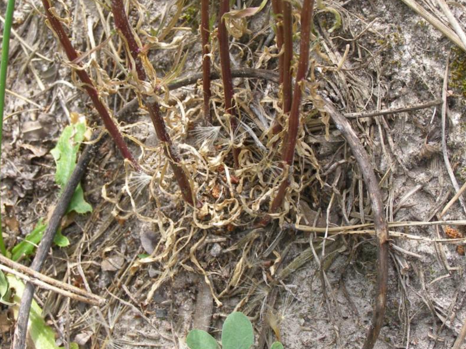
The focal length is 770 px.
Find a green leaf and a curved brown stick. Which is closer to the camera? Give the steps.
Green leaf: at (69, 162), depth ≈ 41.5 cm
Curved brown stick: at (377, 216), depth ≈ 35.0 cm
Depths: 35.0 < 41.5
Closer: curved brown stick
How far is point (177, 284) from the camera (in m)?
0.389
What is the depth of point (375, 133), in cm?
37.4
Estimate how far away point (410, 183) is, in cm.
36.7
